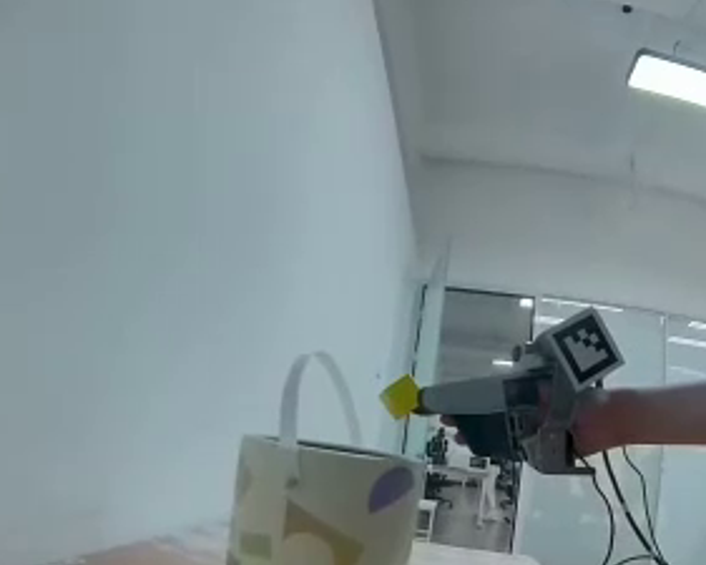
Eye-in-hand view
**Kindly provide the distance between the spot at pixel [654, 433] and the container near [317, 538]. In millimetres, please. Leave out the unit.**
327

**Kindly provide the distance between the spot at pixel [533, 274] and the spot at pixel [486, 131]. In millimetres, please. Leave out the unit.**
1193

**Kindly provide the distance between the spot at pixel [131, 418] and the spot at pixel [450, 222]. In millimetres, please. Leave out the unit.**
2937

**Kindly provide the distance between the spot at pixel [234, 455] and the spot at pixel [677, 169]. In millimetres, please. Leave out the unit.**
3543

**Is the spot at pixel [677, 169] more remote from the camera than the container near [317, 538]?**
Yes

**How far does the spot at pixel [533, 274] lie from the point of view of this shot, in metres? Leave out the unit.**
2.850

